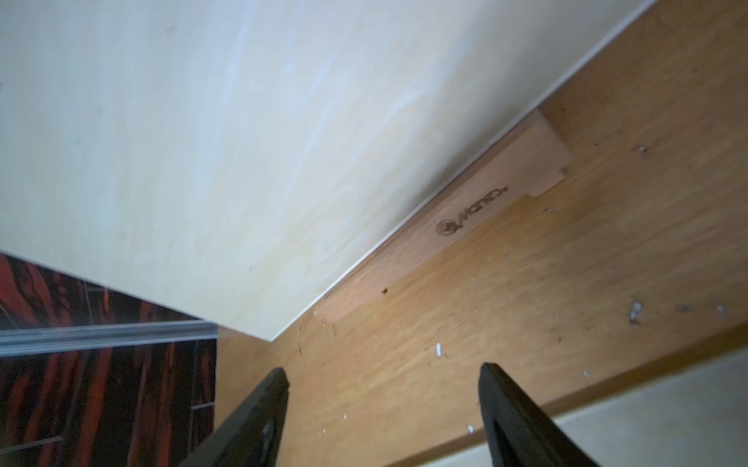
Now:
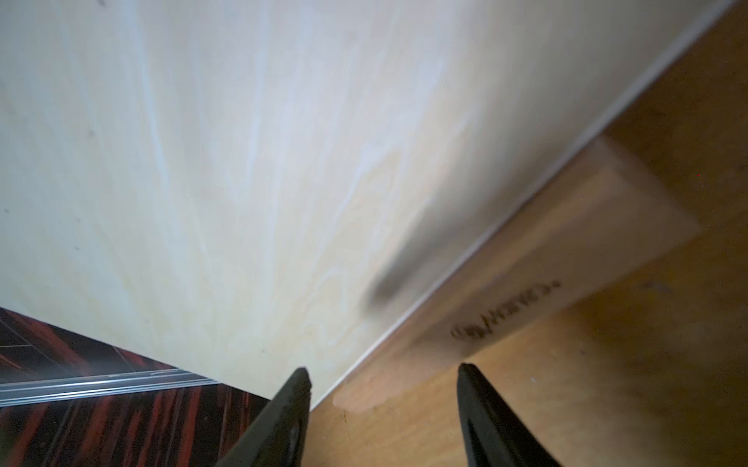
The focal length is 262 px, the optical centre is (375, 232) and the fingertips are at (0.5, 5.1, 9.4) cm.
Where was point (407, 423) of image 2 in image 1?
[368, 335]
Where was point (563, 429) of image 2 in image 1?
[489, 304]
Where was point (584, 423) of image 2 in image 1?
[501, 297]
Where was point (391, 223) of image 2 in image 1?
[407, 149]
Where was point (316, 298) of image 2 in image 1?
[329, 215]
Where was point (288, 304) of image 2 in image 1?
[300, 221]
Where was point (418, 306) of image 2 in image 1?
[409, 218]
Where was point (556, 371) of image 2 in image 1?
[488, 271]
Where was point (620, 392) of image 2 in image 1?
[524, 272]
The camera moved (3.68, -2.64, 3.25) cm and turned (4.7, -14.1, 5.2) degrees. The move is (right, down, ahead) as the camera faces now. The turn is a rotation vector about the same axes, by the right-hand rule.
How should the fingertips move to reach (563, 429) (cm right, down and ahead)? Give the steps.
Match in image 1: (489, 304)
Lens distortion: small
With the camera's turn undone = (489, 304) rotated by (-4.7, 14.1, -5.2) degrees = (591, 326)
Disparity in y = 326 - 429 = -103 px
Pixels from centre = 326 - 232 = 94 px
Depth = (focal length * move down - pixels from centre * move ahead) / disparity = (262 * (-2.64) - 94 * 3.25) / (-103) = (-691.68 - 305.5) / (-103) = -997.18 / (-103) = 9.7 cm
Right of the camera: about 7.0 cm
Down from the camera: about 6.8 cm
Offset = (right, down, depth) - fingertips = (7.0, 6.8, 9.7) - (0.5, 5.1, 9.4) = (6.5, 1.7, 0.3) cm
If I closed now, would that point be between the fingertips? no
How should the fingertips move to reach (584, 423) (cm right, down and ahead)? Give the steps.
Match in image 1: (501, 297)
Lens distortion: small
With the camera's turn undone = (501, 297) rotated by (-4.7, 14.1, -5.2) degrees = (606, 317)
Disparity in y = 317 - 423 = -106 px
Pixels from centre = 317 - 232 = 85 px
Depth = (focal length * move down - pixels from centre * move ahead) / disparity = (262 * (-2.64) - 85 * 3.25) / (-106) = (-691.68 - 276.25) / (-106) = -967.93 / (-106) = 9.1 cm
Right of the camera: about 7.3 cm
Down from the camera: about 6.3 cm
Offset = (right, down, depth) - fingertips = (7.3, 6.3, 9.1) - (0.5, 5.1, 9.4) = (6.8, 1.2, -0.3) cm
If I closed now, would that point be between the fingertips? no
